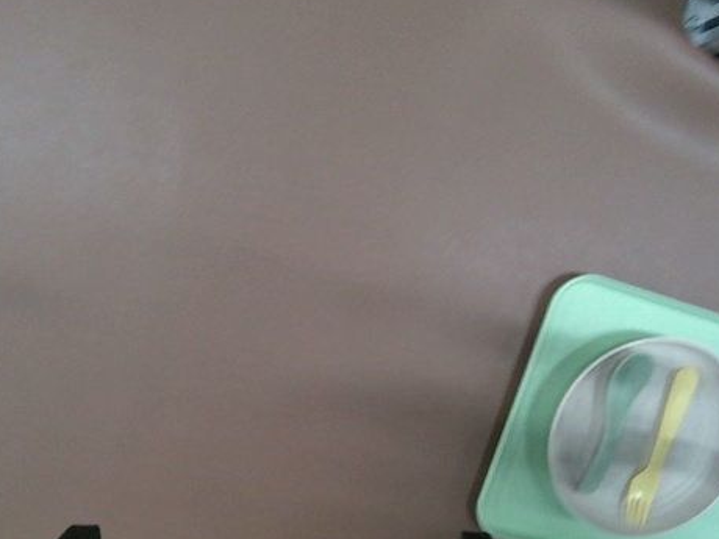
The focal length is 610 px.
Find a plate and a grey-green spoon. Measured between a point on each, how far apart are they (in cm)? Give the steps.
Plate: pixel (708, 447), depth ~ 58.4 cm
Grey-green spoon: pixel (632, 372), depth ~ 55.8 cm
Offset in the image plane ~ 11.6 cm
Depth offset = 58.4 - 55.8 = 2.6 cm
Distance = sqrt(offset in the image plane**2 + depth offset**2) = sqrt(11.6**2 + 2.6**2) = 11.9 cm
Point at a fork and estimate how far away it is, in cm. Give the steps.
Pixel: (643, 489)
Edges: (629, 524), (688, 368)
Size in the image = sqrt((688 - 629)**2 + (524 - 368)**2) = 167 px
Physical size ~ 16.2 cm
Distance from the camera = focal length * physical size / size in the image = 610 * 16.2 / 167 = 59.2 cm
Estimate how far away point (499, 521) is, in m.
0.584
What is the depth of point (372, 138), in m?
0.513
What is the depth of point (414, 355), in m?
0.552
